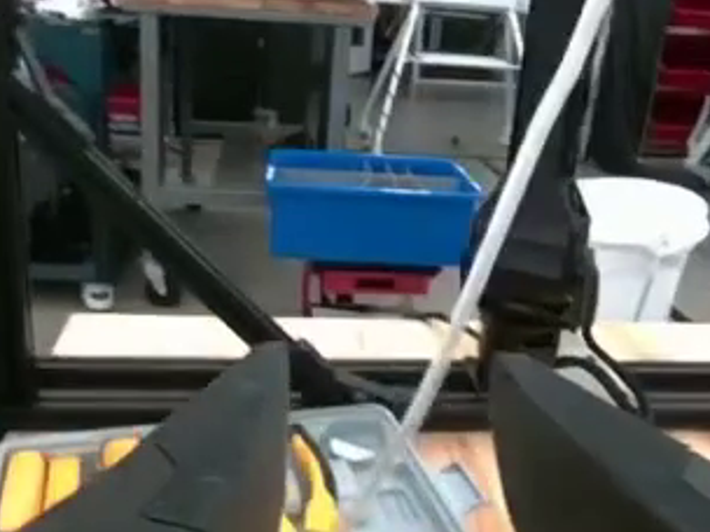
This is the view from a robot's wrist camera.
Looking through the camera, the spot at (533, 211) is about 49.7 cm away.
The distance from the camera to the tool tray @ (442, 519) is 41.4 cm.
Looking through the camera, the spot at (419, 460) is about 45.7 cm away.
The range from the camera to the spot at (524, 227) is 49.9 cm.
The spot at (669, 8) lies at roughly 400.1 cm from the camera.
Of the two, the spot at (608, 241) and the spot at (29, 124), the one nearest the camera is the spot at (29, 124).
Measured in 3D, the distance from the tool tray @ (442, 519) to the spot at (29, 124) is 32.2 cm.
